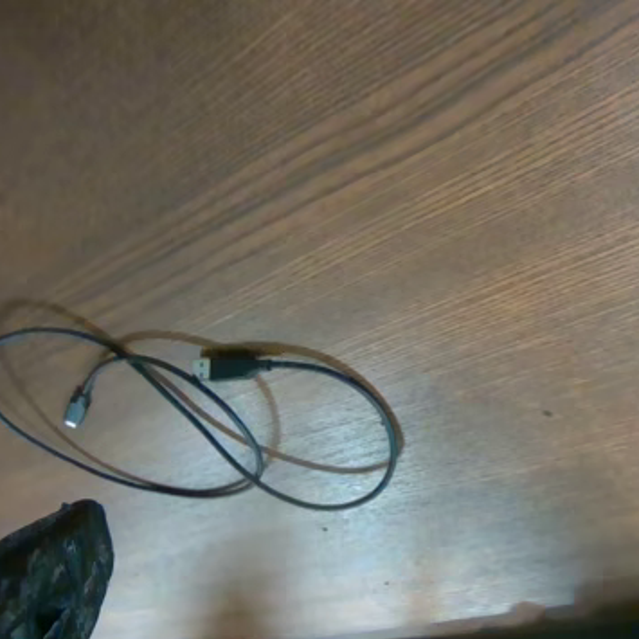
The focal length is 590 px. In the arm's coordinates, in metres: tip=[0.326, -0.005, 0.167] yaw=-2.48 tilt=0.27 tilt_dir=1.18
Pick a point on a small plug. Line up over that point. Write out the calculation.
Small plug: at (80, 404)
Where the gripper would land: (499, 187)
Gap right in the image ≈ -0.254 m
Gap up in the image ≈ -0.166 m
Image right, in the arm's axes = (cos(yaw), sin(yaw)) = (cos(-2.48), sin(-2.48)) = (-0.789, -0.614)
Image up, in the arm's axes = (-sin(yaw), cos(yaw)) = (0.614, -0.789)
Move = gap right × image right + gap up × image up = -0.254 × (-0.789, -0.614) + (-0.166) × (0.614, -0.789) = (0.098, 0.287) m
Goal = tip + move = (0.326, -0.005) + (0.098, 0.287) = (0.424, 0.282) m
Distance to move = √(0.098² + 0.287²) = 0.303 m
Lined up already (within 0.02 m)? 0.303 ≥ 0.02, so no
